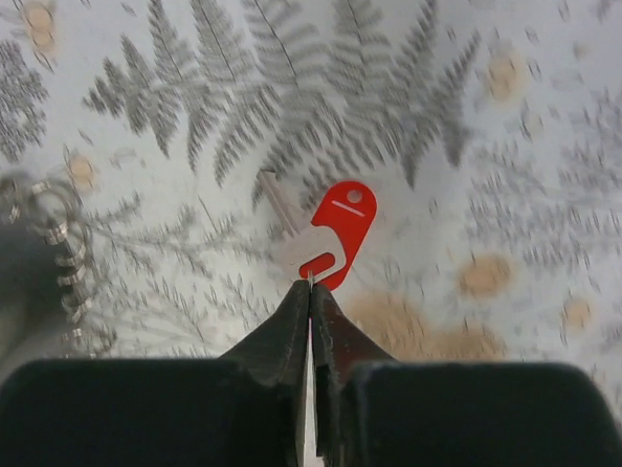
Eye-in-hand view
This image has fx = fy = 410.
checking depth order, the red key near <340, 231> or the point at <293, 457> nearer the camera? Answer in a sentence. The point at <293, 457> is in front.
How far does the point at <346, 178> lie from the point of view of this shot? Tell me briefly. Roughly 17.0cm.
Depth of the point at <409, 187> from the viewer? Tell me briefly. Looks like 16.9cm.
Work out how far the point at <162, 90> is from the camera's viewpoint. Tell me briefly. 16.7cm.
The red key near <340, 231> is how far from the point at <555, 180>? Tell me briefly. Straight line: 8.9cm.
